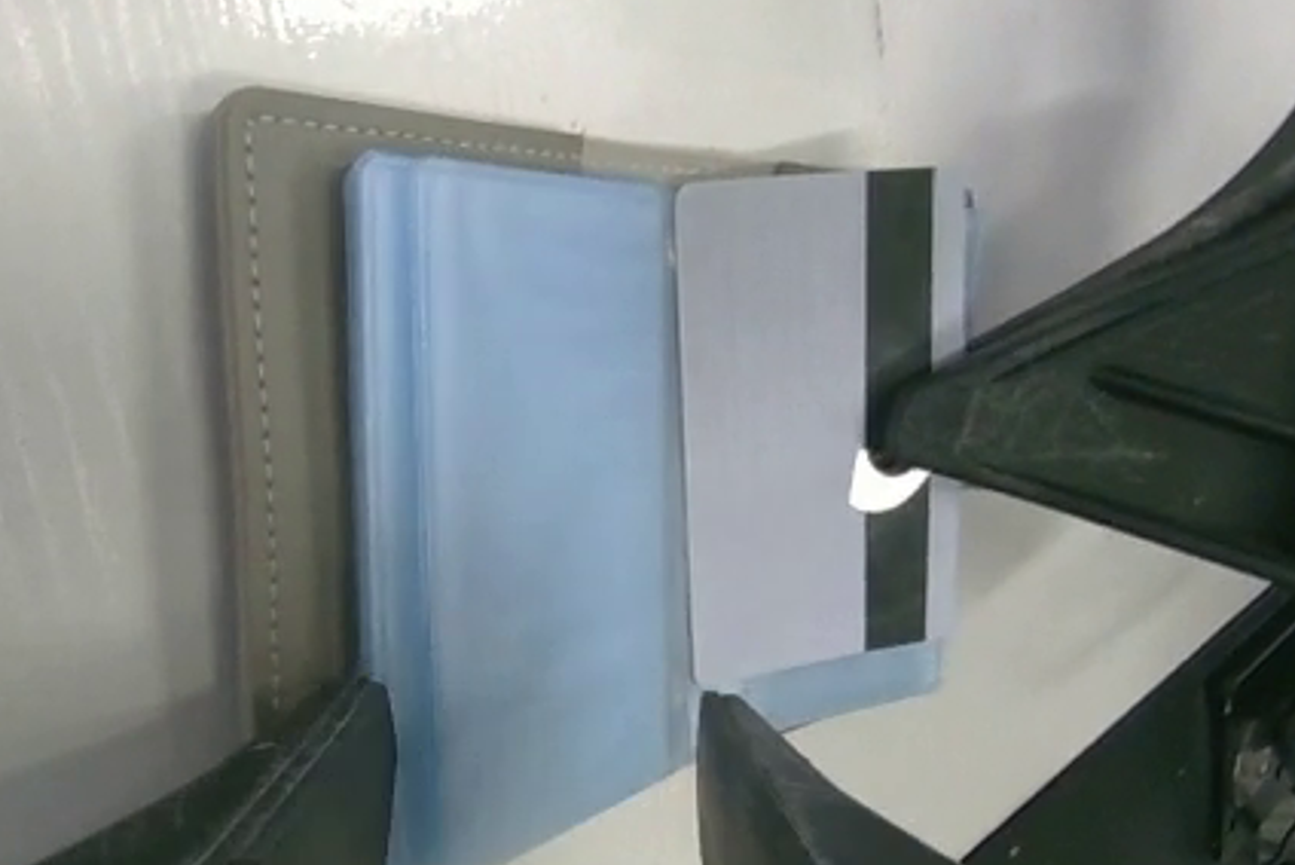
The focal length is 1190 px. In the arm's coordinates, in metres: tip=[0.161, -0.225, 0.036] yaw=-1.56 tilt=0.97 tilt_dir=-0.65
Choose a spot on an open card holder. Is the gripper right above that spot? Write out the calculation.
Open card holder: at (502, 502)
Where the gripper would land: (433, 665)
Error right in the picture ≈ 0.012 m
Error up in the picture ≈ 0.022 m
Picture right, in the arm's axes = (cos(yaw), sin(yaw)) = (cos(-1.56), sin(-1.56)) = (0.011, -1.000)
Picture up, in the arm's axes = (-sin(yaw), cos(yaw)) = (1.000, 0.011)
Move = error right × picture right + error up × picture up = 0.012 × (0.011, -1.000) + 0.022 × (1.000, 0.011) = (0.022, -0.012) m
Goal = tip + move = (0.161, -0.225) + (0.022, -0.012) = (0.183, -0.237) m
Length of the move = √(0.022² + (-0.012)²) = 0.025 m
Lined up (within 0.02 m)? 0.025 ≥ 0.02, so no
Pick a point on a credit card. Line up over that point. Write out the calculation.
Credit card: at (810, 426)
Where the gripper would land: (433, 665)
Error right in the picture ≈ 0.072 m
Error up in the picture ≈ 0.031 m
Picture right, in the arm's axes = (cos(yaw), sin(yaw)) = (cos(-1.56), sin(-1.56)) = (0.011, -1.000)
Picture up, in the arm's axes = (-sin(yaw), cos(yaw)) = (1.000, 0.011)
Move = error right × picture right + error up × picture up = 0.072 × (0.011, -1.000) + 0.031 × (1.000, 0.011) = (0.032, -0.072) m
Goal = tip + move = (0.161, -0.225) + (0.032, -0.072) = (0.193, -0.297) m
Length of the move = √(0.032² + (-0.072)²) = 0.079 m
Already lined up (within 0.02 m)? 0.079 ≥ 0.02, so no
